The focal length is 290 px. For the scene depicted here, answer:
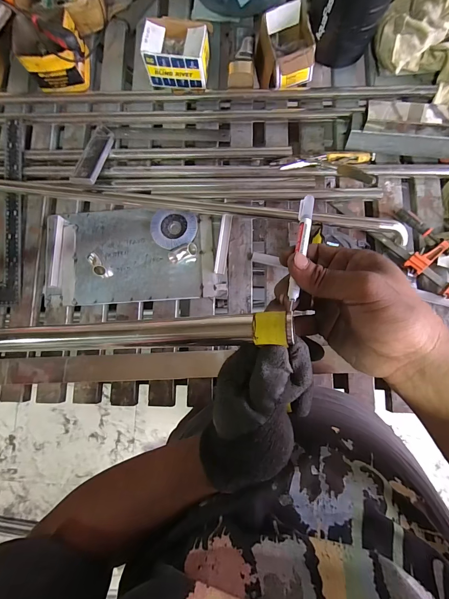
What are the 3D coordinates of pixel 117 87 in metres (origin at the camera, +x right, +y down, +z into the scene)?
(-0.244, -0.485, 0.669)

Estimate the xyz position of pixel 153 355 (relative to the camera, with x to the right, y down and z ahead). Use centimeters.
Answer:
(-14.3, 11.3, 58.8)

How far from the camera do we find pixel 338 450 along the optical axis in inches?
11.22

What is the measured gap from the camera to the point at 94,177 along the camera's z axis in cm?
55.4

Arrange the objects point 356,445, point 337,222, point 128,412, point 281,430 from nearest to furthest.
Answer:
point 281,430 → point 356,445 → point 337,222 → point 128,412

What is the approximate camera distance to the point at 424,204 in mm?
584

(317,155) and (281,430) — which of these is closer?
(281,430)

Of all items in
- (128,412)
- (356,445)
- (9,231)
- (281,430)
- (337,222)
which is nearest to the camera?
(281,430)

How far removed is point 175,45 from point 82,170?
12.79 inches

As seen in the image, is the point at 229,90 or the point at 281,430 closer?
the point at 281,430

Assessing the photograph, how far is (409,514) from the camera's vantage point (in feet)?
0.803

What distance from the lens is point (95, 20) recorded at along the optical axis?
62.8 cm

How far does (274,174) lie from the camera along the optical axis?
0.595m

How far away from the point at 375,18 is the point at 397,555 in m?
0.785

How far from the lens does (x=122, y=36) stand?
0.673 m

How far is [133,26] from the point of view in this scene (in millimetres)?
676

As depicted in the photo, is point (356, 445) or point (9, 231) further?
point (9, 231)

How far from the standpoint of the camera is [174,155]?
633 millimetres

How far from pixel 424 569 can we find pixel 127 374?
0.505m

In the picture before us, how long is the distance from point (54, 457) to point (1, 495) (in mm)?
282

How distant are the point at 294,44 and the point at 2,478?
1977 mm

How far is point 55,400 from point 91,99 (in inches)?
26.16

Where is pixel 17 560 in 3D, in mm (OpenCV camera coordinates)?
(-189, 238, 264)
